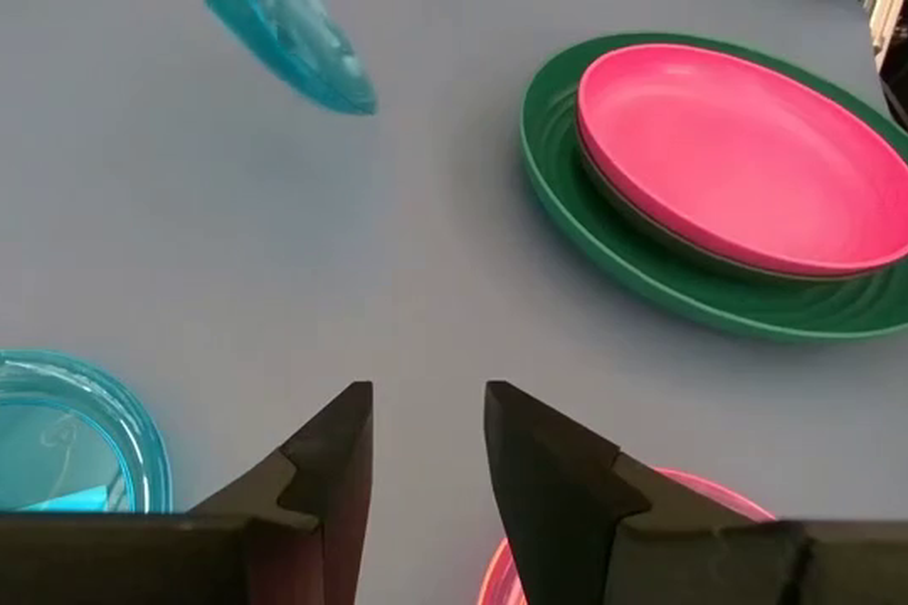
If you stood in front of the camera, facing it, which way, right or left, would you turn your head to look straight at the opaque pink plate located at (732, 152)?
left

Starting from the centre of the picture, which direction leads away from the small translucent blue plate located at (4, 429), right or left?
right

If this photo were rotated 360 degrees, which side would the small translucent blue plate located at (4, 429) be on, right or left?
left

